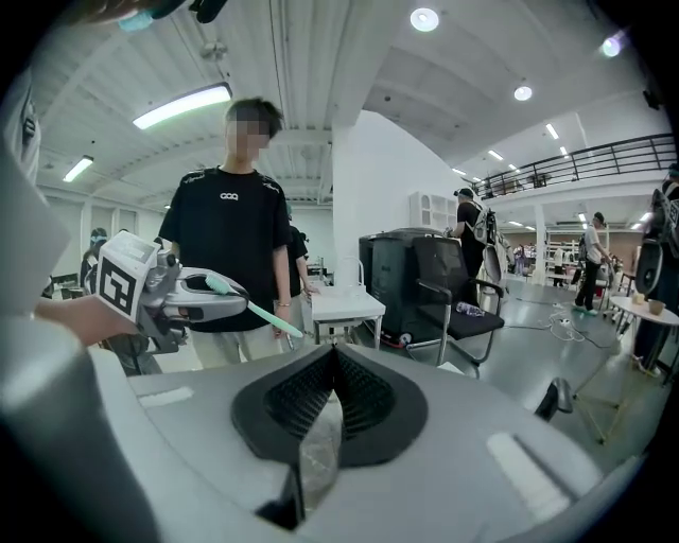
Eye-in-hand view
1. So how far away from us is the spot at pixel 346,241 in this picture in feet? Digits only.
5.6
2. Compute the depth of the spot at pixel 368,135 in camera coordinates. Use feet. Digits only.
7.7
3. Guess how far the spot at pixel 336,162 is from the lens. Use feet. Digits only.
5.4
